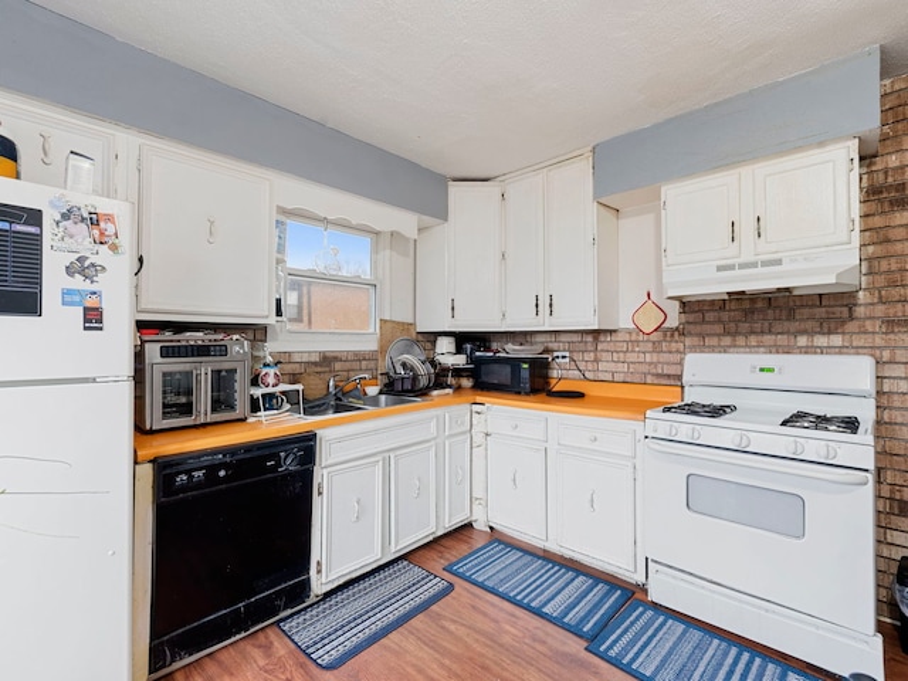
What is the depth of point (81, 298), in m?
1.37
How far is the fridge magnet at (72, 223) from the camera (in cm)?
135.5
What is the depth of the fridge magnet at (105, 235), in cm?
142.2
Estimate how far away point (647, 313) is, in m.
2.84
